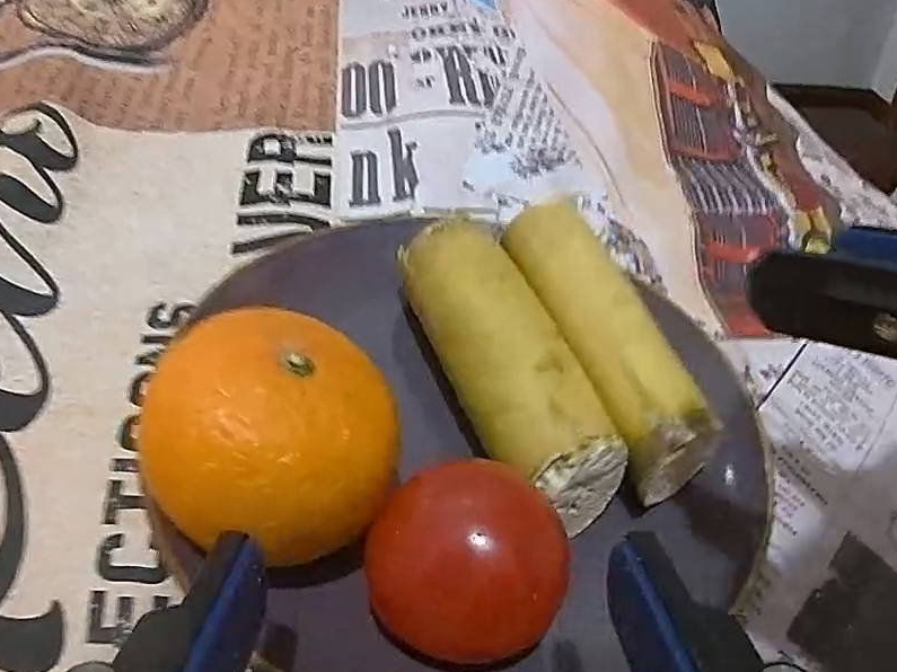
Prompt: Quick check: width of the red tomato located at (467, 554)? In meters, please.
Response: Something like 0.047 meters.

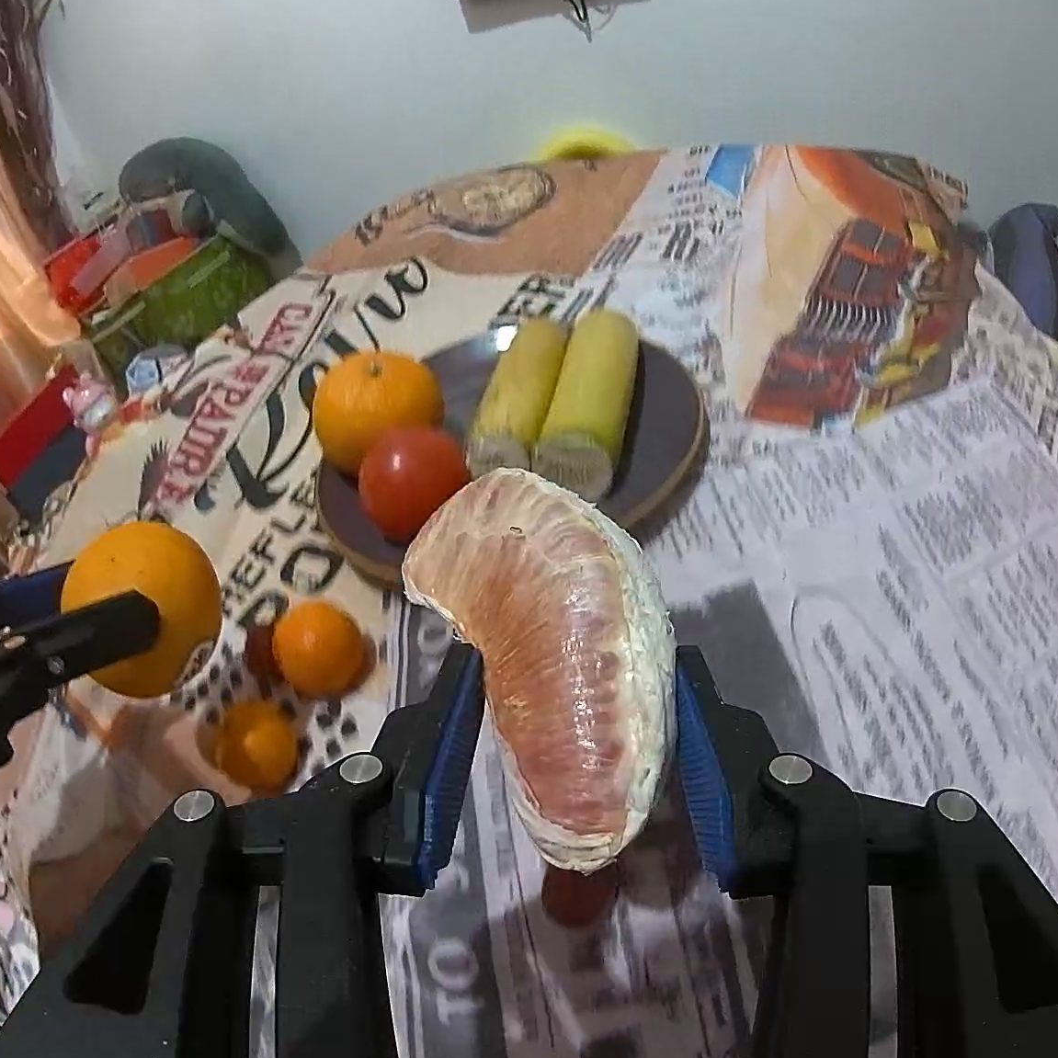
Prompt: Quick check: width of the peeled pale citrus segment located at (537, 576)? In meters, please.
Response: Something like 0.039 meters.

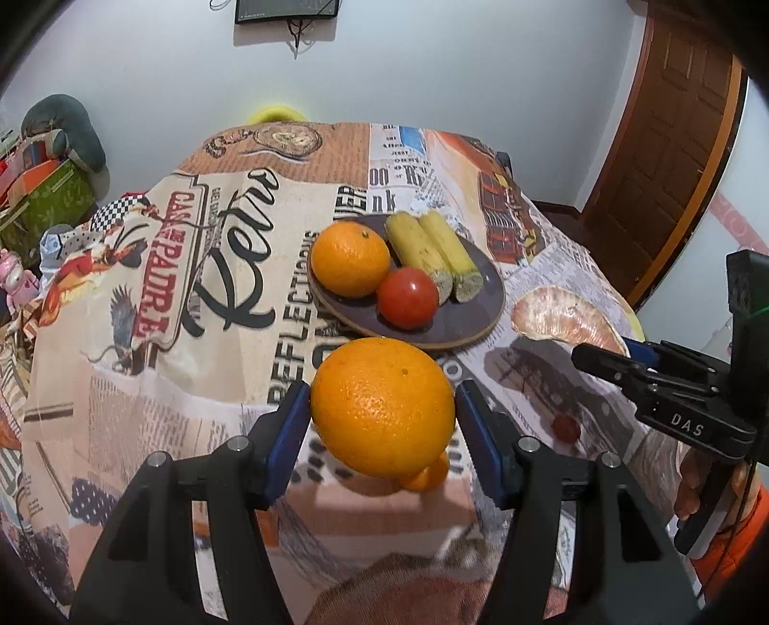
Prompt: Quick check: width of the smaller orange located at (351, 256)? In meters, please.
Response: Something like 0.063 meters.

